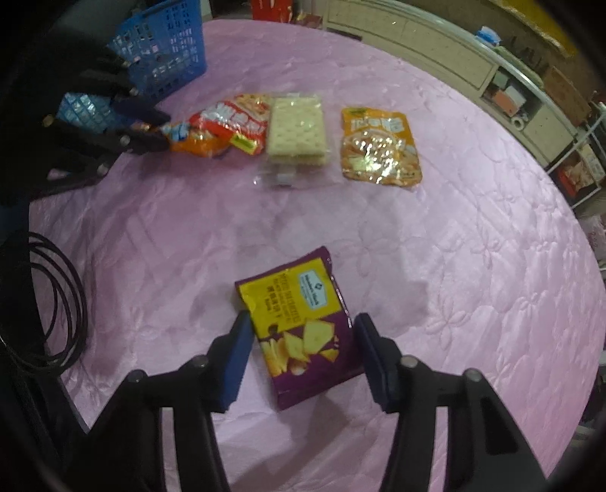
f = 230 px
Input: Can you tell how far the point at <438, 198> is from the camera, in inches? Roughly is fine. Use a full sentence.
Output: The point at <438, 198> is at a depth of 6 inches.
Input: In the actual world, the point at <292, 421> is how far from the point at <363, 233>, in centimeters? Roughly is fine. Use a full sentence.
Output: A string stretched from the point at <292, 421> to the point at <363, 233> would measure 13 centimeters.
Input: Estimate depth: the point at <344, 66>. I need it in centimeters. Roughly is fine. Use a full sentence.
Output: The distance from the camera to the point at <344, 66> is 22 centimeters.
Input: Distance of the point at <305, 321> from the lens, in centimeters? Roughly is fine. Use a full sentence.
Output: The distance from the camera to the point at <305, 321> is 11 centimeters.
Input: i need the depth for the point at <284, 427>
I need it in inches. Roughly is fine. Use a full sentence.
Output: From the lens, the point at <284, 427> is about 4 inches away.
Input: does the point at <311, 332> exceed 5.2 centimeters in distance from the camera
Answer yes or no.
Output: Yes
